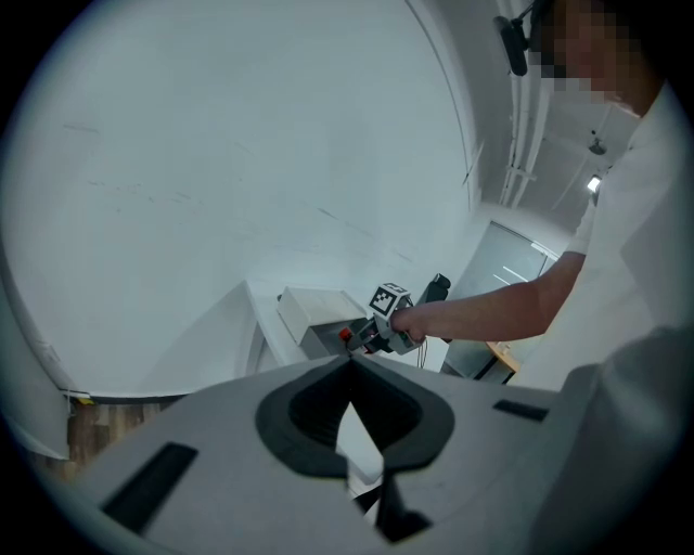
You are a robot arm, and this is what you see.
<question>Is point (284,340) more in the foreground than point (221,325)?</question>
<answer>yes</answer>
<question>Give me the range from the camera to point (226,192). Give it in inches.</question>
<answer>12.9 in</answer>
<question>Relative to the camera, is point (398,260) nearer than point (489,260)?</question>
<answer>yes</answer>
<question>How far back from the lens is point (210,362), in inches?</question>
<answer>21.2 in</answer>
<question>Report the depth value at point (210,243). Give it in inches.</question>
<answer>14.3 in</answer>
